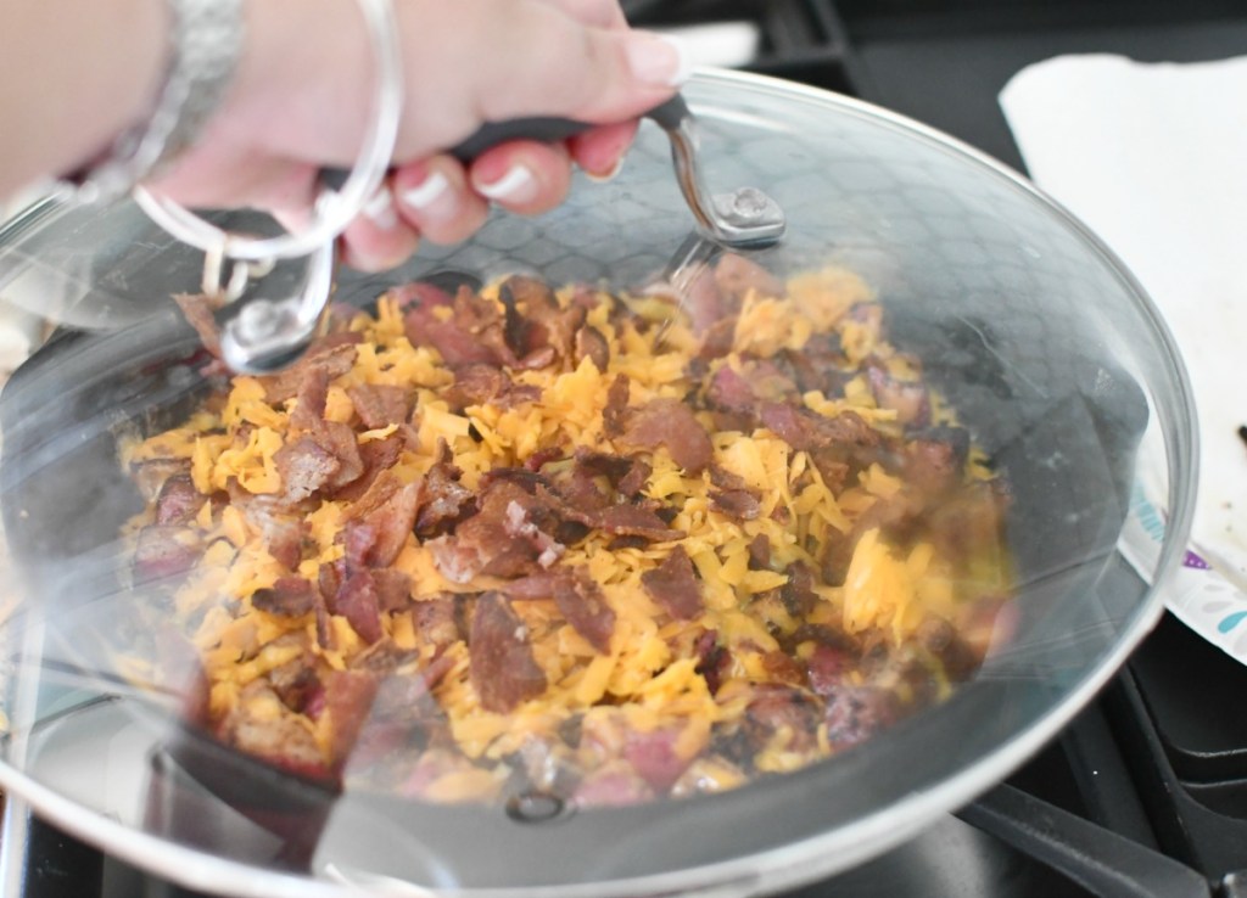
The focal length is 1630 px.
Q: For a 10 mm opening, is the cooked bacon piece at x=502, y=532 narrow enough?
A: Nope.
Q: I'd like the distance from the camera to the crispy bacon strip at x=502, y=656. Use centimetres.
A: About 41.5 cm.
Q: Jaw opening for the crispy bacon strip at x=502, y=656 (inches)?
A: About 0.6 in.
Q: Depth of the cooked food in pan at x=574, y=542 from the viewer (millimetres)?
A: About 446 mm.
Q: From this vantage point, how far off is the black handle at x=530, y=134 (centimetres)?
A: About 44.0 cm.
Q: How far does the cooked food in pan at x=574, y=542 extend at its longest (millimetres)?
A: About 238 mm.
